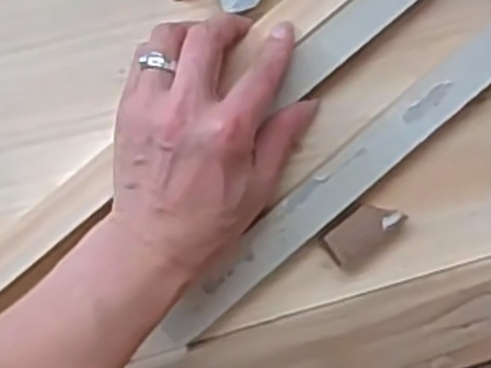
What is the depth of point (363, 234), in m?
0.539
